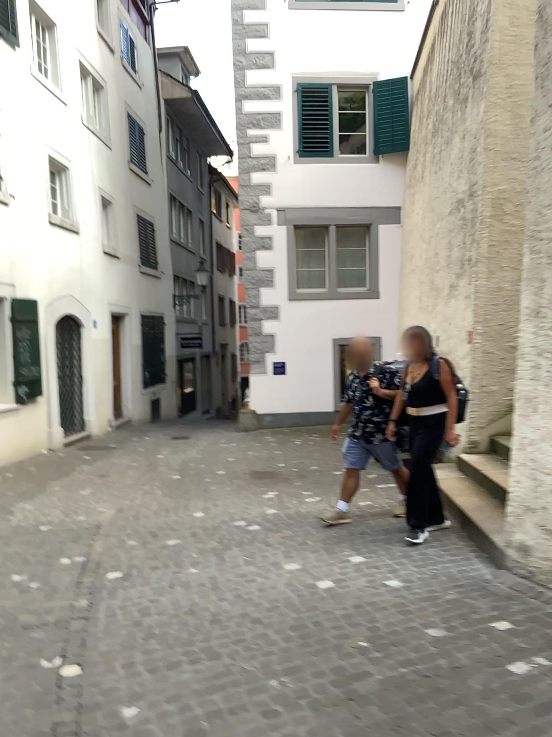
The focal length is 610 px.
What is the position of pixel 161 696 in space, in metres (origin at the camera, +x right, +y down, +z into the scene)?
(-0.54, 1.58, 2.89)

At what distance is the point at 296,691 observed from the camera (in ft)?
9.06

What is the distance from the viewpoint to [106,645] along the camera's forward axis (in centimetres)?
354

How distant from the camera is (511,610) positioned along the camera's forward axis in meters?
3.27

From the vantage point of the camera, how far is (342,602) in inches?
144

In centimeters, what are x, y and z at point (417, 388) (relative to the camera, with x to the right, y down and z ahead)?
(110, 22, 474)

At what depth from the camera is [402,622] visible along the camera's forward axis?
3.28m

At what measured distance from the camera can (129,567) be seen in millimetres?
4934

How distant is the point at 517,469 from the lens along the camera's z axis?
152 inches

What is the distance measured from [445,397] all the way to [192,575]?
2317mm

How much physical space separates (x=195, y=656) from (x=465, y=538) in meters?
2.21

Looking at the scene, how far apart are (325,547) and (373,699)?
7.09 ft

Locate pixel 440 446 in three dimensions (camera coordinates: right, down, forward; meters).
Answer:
(1.26, 0.65, 4.68)

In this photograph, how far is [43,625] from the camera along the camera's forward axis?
3.92 metres

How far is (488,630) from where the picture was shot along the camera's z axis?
306 cm
